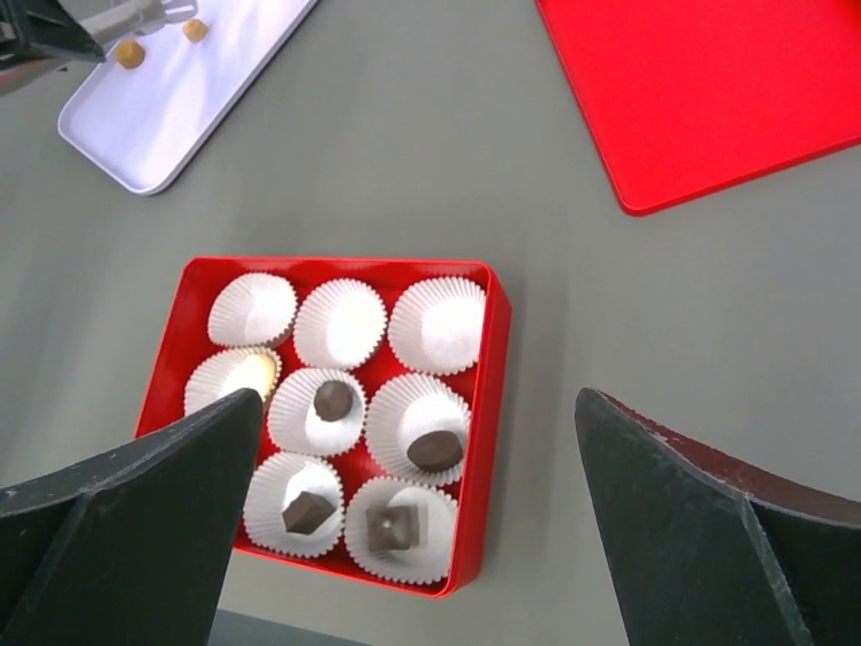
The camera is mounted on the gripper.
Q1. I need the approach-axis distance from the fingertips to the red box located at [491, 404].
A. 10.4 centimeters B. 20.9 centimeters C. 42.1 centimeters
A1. A

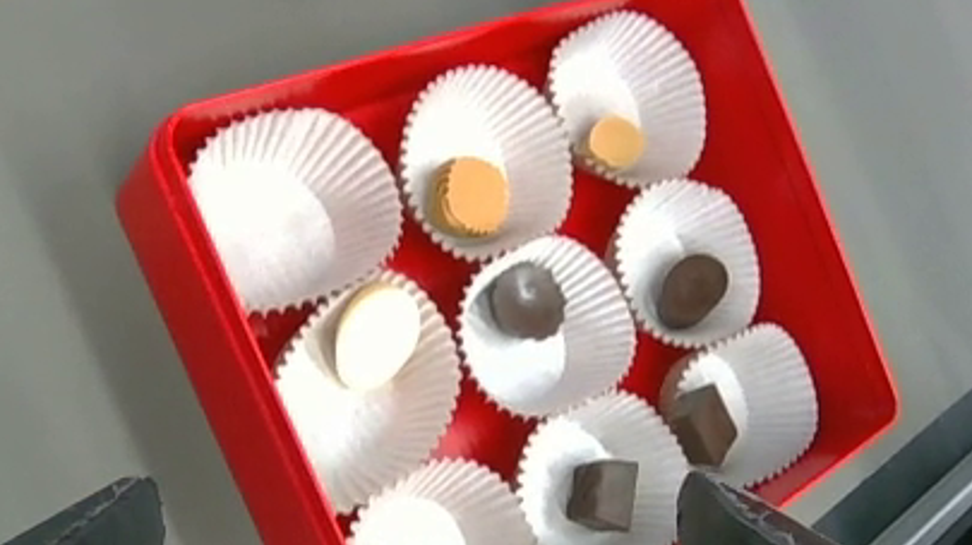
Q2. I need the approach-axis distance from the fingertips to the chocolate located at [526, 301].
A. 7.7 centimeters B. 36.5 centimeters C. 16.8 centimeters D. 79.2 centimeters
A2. C

